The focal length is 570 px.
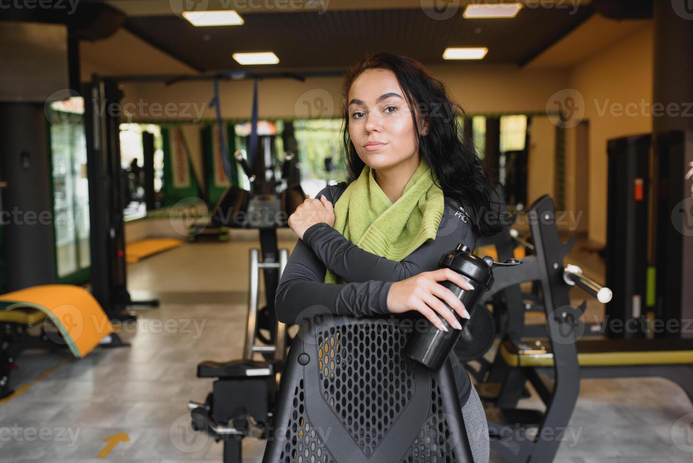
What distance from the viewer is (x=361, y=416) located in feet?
3.11

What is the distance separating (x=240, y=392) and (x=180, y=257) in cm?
709

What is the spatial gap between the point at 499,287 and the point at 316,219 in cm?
149

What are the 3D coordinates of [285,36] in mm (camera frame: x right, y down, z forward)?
(-848, -2701, 7922)

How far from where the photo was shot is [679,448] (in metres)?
2.63

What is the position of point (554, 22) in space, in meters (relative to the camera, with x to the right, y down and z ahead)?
(2.70, -2.71, 7.40)

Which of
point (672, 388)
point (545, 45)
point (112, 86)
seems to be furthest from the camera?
point (545, 45)

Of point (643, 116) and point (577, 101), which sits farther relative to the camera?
point (577, 101)

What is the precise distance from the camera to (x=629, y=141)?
12.8ft

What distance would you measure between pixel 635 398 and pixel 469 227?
2.75 metres

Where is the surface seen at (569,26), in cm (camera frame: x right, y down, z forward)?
(300, -276, 769)

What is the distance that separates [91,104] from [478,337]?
360 centimetres

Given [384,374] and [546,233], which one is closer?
[384,374]

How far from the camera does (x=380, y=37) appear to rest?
8.09 m

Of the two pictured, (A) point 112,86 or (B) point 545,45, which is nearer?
(A) point 112,86

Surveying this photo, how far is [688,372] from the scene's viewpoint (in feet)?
8.54

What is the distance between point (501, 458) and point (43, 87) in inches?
183

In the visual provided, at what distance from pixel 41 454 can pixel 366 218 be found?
2.33 m

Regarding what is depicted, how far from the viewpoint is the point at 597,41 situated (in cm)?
845

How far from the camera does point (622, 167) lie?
12.9ft

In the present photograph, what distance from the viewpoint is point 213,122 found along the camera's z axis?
11.3 metres

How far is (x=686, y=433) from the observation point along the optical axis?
279 cm

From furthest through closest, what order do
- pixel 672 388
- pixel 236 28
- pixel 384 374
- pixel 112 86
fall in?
pixel 236 28, pixel 112 86, pixel 672 388, pixel 384 374
